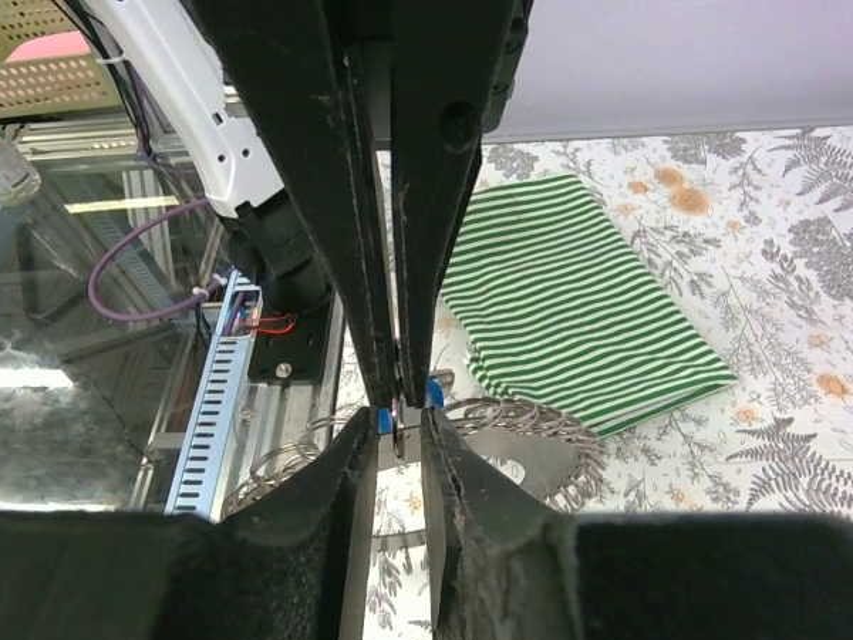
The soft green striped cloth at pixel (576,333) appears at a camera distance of 50.1 centimetres.
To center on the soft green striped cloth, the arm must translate right.
